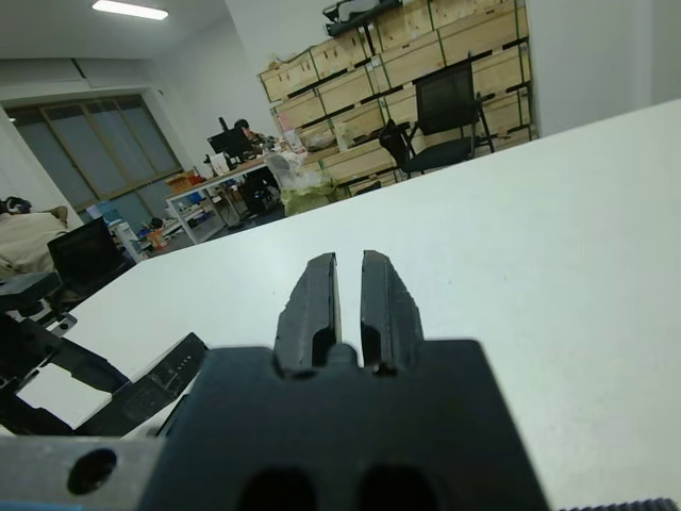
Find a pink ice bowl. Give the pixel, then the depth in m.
I can't find the pink ice bowl in this picture.
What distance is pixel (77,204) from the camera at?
around 3.54m
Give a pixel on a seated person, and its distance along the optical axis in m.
(244,127), 3.67m
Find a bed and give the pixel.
I don't see the bed anywhere in the frame.
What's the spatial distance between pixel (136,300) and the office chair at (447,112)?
around 2.23m
